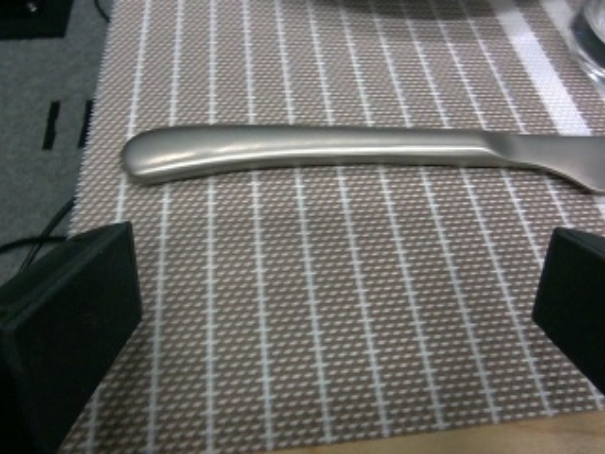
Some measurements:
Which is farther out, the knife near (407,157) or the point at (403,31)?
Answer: the point at (403,31)
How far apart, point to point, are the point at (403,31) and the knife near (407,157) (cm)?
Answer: 6.5 cm
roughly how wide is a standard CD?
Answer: About 12 cm across.
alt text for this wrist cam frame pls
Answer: A metal knife lies across a striped woven placemat, with dark gripper fingers at the left and right edges.
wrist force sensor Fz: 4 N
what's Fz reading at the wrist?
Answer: The wrist force sensor reads 4 N on Fz.
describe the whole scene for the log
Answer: A silver-coloured knife lies sideways on a brownish-grey woven mat with pale stripes. Dark gripper fingers come in from both sides, and part of a clear, shiny object shows at the top right. There's a light wood-coloured surface along the bottom edge and a grey area with dark cables on the left.
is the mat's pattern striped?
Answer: Yes, it has light stripes.
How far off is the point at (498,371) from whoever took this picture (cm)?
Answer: 9.8 cm
